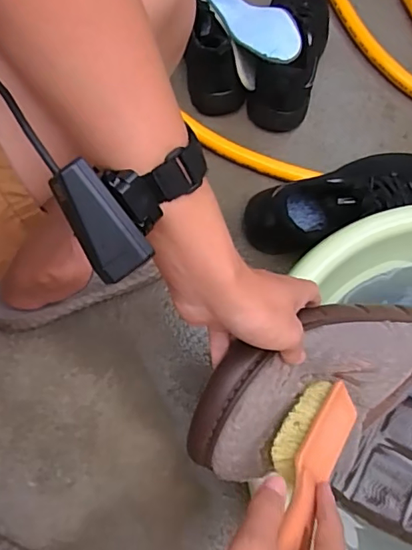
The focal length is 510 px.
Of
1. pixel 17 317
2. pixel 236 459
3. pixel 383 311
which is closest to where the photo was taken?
pixel 236 459

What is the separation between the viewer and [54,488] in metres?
0.674

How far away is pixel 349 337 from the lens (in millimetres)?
457

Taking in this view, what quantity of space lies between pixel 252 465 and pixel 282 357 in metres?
0.094

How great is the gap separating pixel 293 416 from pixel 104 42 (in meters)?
0.318

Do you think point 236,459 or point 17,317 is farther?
point 17,317

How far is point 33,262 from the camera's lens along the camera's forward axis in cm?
59.5

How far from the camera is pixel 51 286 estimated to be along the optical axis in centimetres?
64.3

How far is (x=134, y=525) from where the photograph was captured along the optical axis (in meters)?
0.661

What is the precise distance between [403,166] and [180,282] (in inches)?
21.37

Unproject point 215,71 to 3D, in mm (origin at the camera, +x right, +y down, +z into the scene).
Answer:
(15, -324, 771)

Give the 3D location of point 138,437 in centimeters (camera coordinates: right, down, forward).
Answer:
(-9.1, 20.7, 69.3)

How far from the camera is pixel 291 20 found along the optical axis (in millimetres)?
746

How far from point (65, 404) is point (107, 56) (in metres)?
0.547

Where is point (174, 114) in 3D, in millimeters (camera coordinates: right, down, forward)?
(-19, -96, 290)

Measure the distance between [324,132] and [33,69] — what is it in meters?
0.652

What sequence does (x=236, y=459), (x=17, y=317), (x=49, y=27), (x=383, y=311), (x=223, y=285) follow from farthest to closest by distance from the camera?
(x=17, y=317) > (x=383, y=311) > (x=236, y=459) > (x=223, y=285) > (x=49, y=27)

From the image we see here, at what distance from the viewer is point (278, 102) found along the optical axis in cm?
76.9

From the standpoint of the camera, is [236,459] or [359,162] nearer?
[236,459]

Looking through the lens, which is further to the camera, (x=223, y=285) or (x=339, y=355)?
(x=339, y=355)

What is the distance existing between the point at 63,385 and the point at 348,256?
0.412 meters

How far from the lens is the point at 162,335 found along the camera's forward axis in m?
0.744

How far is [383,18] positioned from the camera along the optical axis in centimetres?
90.0
